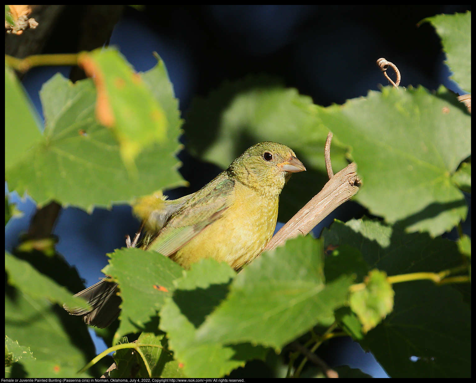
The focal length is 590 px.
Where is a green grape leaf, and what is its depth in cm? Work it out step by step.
Pixel: (93, 151)
Edge pixels: (7, 171), (178, 134)
Size in the image = sqrt((178 - 7)^2 + (171 - 134)^2) = 175 px
Actual size ≈ 7.8 cm
Distance = focal length * actual size / size in the image = 590 * 7.8 / 175 = 26.3 cm
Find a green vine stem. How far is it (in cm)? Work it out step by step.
Pixel: (423, 275)
Edge pixels: (349, 288), (469, 275)
Size in the image = sqrt((469 - 349)^2 + (288 - 275)^2) = 121 px
Actual size ≈ 5.2 cm
Distance = focal length * actual size / size in the image = 590 * 5.2 / 121 = 25.4 cm
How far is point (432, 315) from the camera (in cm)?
28.7
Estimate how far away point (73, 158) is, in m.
0.263
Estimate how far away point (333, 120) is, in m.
0.264
